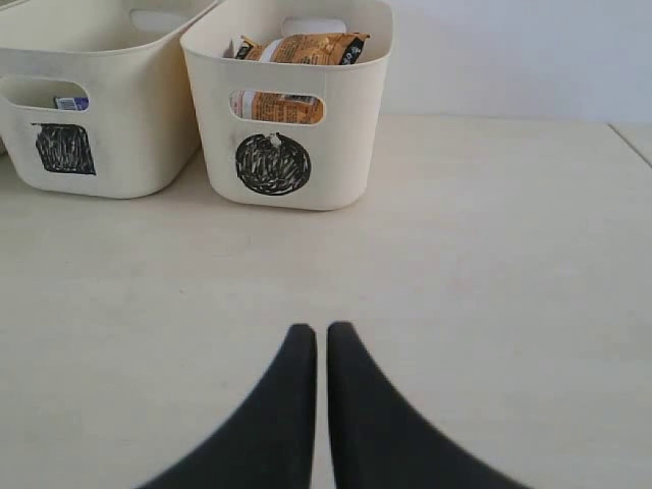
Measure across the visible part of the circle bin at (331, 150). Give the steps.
Physical size: about 15.6 cm
Edge pixels: (196, 104), (380, 104)
Size in the image = 380 - 196 = 184 px
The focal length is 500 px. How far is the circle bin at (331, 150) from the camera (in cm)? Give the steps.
Depth = focal length * physical size / size in the image = 500 * 15.6 / 184 = 42.4 cm
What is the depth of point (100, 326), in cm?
35.6
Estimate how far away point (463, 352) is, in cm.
34.7
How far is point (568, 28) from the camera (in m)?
0.592
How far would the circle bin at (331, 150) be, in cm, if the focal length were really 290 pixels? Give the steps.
Depth = focal length * physical size / size in the image = 290 * 15.6 / 184 = 24.6 cm
